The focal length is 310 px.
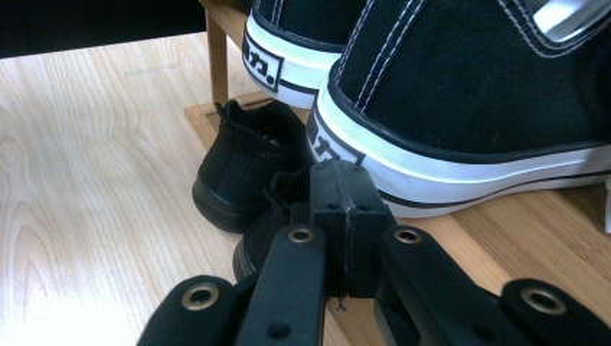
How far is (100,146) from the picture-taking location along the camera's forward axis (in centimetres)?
35.2

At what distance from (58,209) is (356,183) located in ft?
1.053

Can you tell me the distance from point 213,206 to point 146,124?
0.592 feet

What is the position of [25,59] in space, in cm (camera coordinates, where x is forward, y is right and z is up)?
(41.9, -37.6, 15.2)

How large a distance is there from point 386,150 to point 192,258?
0.740ft

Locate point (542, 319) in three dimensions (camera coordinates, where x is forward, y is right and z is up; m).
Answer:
(0.052, 0.040, -0.025)

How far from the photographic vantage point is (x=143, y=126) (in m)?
0.382

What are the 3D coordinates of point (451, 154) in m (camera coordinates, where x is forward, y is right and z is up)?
(0.134, 0.063, 0.008)

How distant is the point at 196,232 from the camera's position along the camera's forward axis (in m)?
0.307

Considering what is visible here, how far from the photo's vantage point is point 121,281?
0.872 ft

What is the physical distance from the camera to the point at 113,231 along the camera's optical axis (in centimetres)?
29.3

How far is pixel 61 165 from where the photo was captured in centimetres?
32.7

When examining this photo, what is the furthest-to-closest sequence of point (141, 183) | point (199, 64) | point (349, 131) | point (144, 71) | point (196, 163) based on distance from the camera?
1. point (199, 64)
2. point (144, 71)
3. point (196, 163)
4. point (141, 183)
5. point (349, 131)

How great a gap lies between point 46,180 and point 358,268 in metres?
0.358

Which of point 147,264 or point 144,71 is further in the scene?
point 144,71

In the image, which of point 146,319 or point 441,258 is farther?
point 146,319

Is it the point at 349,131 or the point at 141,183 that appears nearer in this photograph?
the point at 349,131

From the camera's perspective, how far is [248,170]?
0.824 feet

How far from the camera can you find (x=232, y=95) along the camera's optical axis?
446 mm

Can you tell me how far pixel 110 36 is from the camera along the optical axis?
1.949 ft

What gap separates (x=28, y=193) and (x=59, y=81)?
18.1 cm

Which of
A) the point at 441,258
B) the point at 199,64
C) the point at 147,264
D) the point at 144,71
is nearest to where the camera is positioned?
the point at 441,258

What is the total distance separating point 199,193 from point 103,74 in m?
0.280
